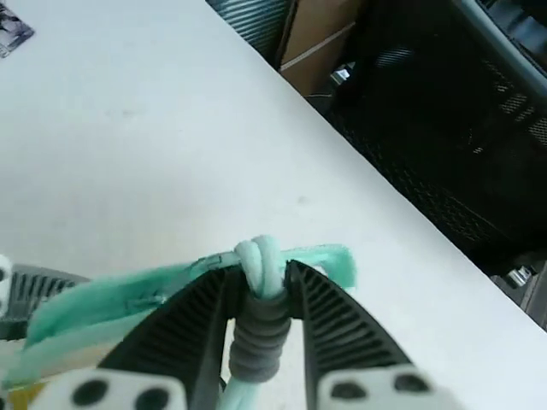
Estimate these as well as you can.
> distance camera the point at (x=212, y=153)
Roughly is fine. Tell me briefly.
About 42 cm from the camera.
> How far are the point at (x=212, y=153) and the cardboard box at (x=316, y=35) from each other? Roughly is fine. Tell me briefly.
93 cm or so.
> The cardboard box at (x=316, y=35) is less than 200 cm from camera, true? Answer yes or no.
yes
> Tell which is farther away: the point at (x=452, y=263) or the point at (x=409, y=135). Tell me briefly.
The point at (x=409, y=135), by depth.
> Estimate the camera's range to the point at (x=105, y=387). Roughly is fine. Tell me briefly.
About 7 cm.
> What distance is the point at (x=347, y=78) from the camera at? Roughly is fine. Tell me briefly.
Roughly 67 cm from the viewpoint.
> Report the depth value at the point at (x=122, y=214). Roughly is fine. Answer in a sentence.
Its depth is about 36 cm.
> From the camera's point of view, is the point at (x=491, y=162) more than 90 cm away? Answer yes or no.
no
